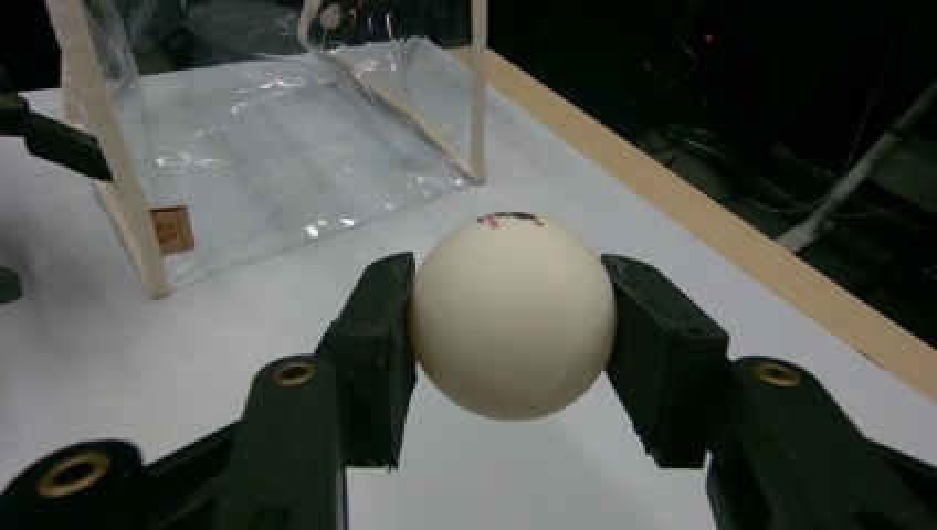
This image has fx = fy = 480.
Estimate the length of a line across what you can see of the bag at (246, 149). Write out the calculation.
Actual size ≈ 24.4 cm
Opposite edges: (102, 149), (482, 149)
Size in the image = 482 - 102 = 380 px
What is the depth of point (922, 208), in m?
1.19
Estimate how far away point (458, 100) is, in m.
0.49
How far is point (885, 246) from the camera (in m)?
1.46
